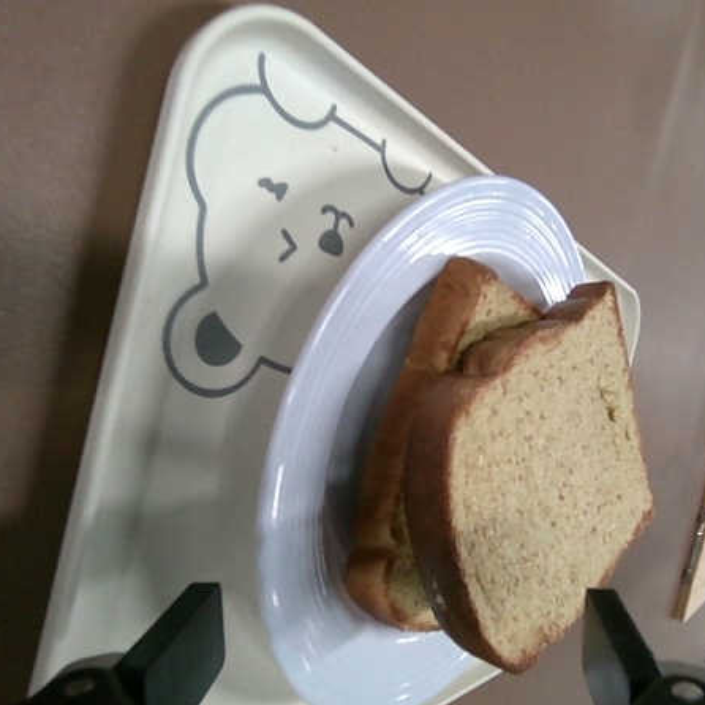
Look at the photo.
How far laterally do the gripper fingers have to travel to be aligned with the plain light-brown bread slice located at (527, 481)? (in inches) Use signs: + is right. 1.5
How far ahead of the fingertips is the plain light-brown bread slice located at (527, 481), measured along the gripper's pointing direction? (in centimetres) 4.6
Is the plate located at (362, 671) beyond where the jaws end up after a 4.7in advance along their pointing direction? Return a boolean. False
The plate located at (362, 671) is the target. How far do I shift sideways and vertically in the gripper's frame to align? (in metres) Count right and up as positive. (-0.020, -0.052)
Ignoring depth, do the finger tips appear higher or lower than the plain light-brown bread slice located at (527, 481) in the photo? Lower
